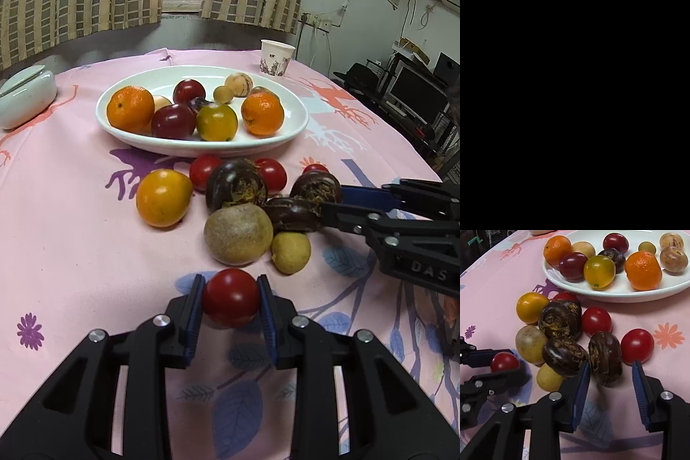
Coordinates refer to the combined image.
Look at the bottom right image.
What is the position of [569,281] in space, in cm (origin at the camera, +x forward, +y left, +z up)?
(21.0, 0.9, 8.5)

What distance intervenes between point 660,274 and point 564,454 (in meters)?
0.20

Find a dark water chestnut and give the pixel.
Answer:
(605, 361)

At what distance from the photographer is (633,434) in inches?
4.36

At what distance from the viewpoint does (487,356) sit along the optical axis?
0.522ft

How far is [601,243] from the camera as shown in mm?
267

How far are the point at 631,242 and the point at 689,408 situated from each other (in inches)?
11.46

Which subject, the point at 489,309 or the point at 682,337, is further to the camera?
the point at 489,309

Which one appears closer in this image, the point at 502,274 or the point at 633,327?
the point at 633,327

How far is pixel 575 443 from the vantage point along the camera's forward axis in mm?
120

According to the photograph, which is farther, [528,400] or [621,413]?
[528,400]

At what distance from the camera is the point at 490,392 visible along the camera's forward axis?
0.12 meters

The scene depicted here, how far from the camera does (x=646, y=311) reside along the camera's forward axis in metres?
0.17

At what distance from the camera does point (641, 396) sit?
0.08 metres

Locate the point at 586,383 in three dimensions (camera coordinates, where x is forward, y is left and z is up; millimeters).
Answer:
(111, -8, -26)

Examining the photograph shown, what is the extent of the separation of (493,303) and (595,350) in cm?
22.7

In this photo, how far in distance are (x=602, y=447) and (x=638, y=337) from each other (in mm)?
97

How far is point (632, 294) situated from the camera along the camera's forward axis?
137 millimetres
